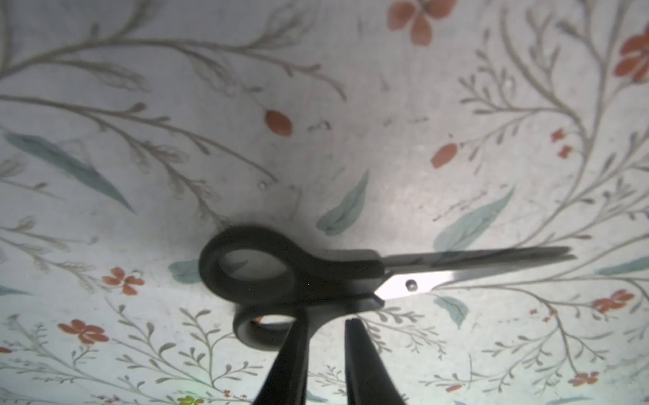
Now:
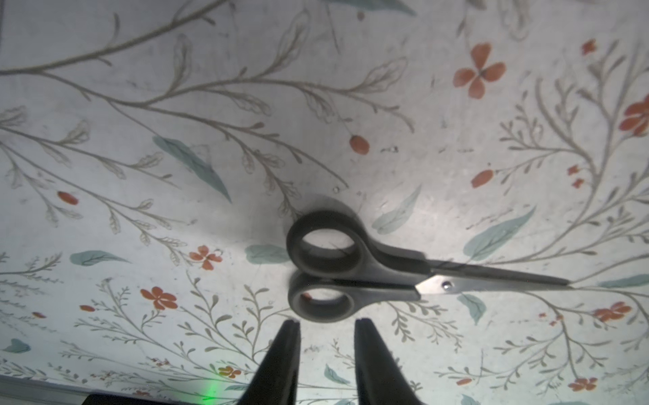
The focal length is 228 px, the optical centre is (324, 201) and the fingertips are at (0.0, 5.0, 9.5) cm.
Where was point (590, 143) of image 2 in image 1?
[577, 98]
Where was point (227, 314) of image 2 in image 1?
[170, 342]
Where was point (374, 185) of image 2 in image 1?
[308, 175]
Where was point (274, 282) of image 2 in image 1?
[215, 303]
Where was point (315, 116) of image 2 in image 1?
[211, 88]
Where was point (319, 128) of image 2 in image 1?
[221, 105]
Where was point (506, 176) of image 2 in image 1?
[474, 150]
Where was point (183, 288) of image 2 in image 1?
[109, 318]
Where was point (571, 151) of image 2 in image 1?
[553, 110]
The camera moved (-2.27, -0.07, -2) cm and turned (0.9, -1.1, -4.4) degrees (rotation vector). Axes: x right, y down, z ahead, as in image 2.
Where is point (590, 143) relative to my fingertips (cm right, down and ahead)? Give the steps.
In image 1: (577, 98)
Lens distortion: small
Without the rotation = (577, 98) rotated by (-0.9, 1.1, 4.4) degrees = (593, 120)
Parallax in y = 120 − 143 = -23 px
Pixels from centre = 120 − 201 = -81 px
Depth = (focal length × move down − pixels from centre × move ahead) ÷ parallax = (228 × (-0.07) − (-81) × (-2)) ÷ (-23) = (-15.96 − 162) ÷ (-23) = -177.96 ÷ (-23) = 7.7 cm
Right of the camera = (x − centre x) × depth ÷ focal length = (590 − 324) × 7.7 ÷ 228 = 9.0 cm
Down from the camera = (y − centre y) × depth ÷ focal length = (143 − 201) × 7.7 ÷ 228 = -2.0 cm
Offset = (right, down, depth) − fingertips = (9.0, -2.0, 7.7) − (0.0, 5.0, 9.5) = (9.0, -7.0, -1.8) cm
Between the fingers? no
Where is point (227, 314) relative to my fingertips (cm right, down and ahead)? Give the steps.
In image 1: (170, 342)
Lens distortion: small
Without the rotation = (170, 342) rotated by (-0.9, 1.1, 4.4) degrees = (164, 333)
Parallax in x = 164 − 227 = -63 px
Pixels from centre = 164 − 324 = -160 px
Depth = (focal length × move right − pixels from centre × move ahead) ÷ parallax = (228 × (-2.27) − (-160) × (-2)) ÷ (-63) = (-517.56 − 320) ÷ (-63) = -837.56 ÷ (-63) = 13.3 cm
Right of the camera ≈ -5.6 cm
Down from the camera ≈ 6.2 cm
Offset = (right, down, depth) − fingertips = (-5.6, 6.2, 13.3) − (0.0, 5.0, 9.5) = (-5.6, 1.2, 3.8) cm
Between the fingers? no
